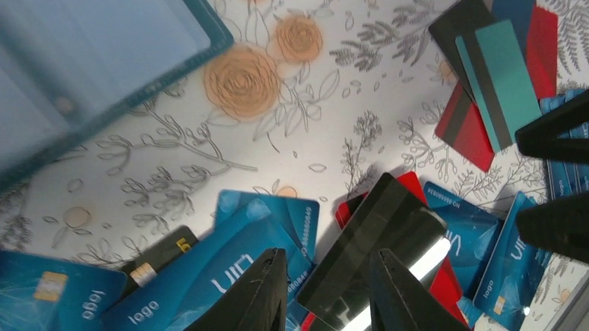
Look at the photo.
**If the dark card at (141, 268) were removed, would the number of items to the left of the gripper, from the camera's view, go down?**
yes

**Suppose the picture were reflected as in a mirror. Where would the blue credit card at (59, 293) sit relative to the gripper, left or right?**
right

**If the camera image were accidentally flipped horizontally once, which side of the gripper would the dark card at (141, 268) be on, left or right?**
right

